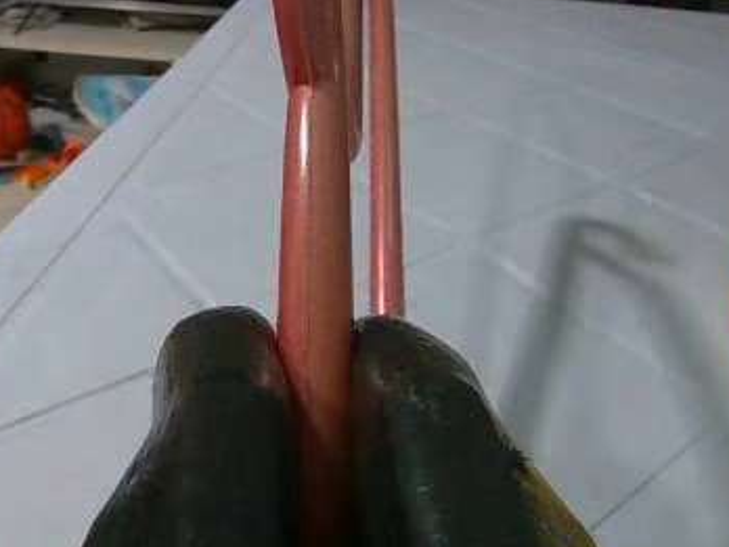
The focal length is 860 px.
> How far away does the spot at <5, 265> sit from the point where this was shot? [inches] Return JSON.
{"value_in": 10.5}
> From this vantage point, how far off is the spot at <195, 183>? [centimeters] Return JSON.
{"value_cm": 35.2}
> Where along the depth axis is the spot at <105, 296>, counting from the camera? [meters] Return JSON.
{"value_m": 0.261}
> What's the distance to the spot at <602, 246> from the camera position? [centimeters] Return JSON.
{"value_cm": 34.9}
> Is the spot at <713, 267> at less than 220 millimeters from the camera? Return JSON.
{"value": false}
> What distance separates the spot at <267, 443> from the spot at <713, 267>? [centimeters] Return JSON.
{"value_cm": 30.7}
